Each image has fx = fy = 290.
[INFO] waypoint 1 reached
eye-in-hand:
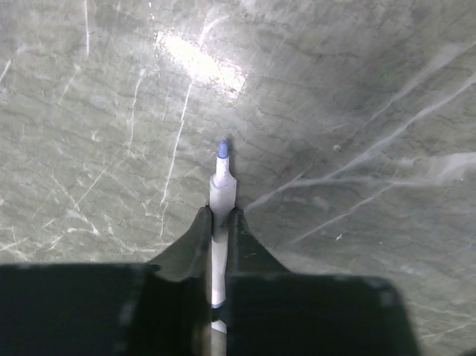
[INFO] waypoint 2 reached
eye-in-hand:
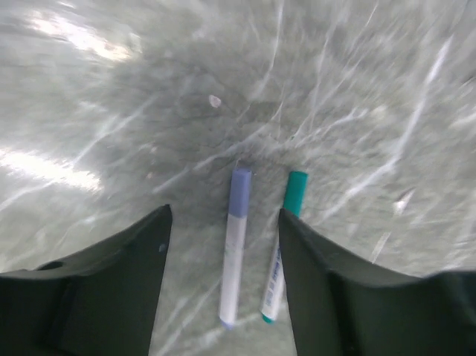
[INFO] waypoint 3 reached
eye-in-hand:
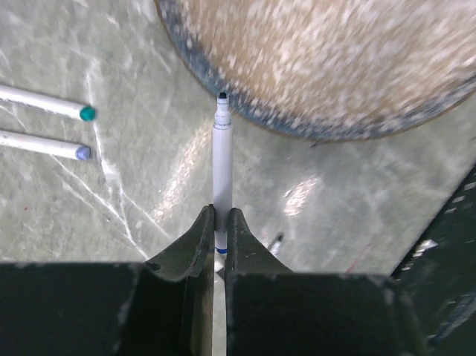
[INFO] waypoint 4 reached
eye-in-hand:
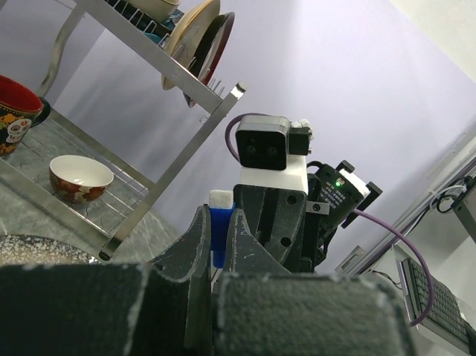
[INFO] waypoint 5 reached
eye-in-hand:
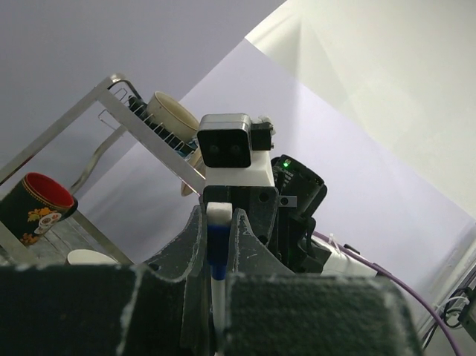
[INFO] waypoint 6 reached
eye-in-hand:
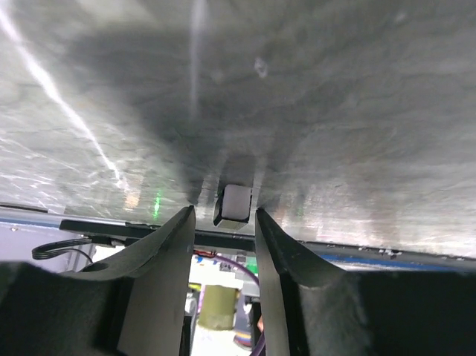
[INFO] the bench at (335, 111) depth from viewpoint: 2 in.
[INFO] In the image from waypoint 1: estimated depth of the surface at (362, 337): 1 in.
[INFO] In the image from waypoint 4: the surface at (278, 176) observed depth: 10 in.
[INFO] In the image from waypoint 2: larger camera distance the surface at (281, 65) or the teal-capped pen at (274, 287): The teal-capped pen at (274, 287).
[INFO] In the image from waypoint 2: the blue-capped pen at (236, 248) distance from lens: 8 in.
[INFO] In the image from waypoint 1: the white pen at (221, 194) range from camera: 6 in.
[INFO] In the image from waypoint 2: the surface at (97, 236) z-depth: 7 in.
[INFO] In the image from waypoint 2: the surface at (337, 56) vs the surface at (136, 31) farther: The surface at (337, 56).
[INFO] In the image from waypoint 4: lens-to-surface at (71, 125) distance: 30 in.
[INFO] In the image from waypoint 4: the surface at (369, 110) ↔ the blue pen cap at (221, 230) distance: 33 in.
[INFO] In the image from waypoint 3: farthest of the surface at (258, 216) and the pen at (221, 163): The surface at (258, 216).
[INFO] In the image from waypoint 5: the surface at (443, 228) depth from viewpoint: 35 in.
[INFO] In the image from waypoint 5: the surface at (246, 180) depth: 9 in.
